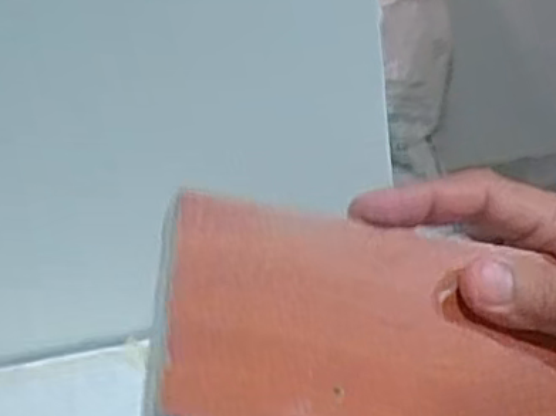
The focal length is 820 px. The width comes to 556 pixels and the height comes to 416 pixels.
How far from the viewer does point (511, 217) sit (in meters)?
0.268

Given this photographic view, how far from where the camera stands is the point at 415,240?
10.21 inches

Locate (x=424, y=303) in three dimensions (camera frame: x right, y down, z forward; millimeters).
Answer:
(47, 30, 253)

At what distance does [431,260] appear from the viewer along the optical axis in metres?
0.259

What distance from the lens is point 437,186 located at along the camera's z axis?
0.260m

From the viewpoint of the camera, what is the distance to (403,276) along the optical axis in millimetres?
255

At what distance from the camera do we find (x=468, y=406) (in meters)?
0.244

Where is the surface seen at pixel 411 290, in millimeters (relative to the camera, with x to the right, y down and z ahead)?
(43, 26, 254)

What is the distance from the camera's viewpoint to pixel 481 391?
0.247 metres

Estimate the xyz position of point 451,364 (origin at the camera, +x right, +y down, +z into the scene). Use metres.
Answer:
(0.055, 0.049, 0.247)

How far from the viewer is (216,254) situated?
0.239 metres

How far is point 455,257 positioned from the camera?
26.1 centimetres

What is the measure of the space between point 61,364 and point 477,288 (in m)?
0.530
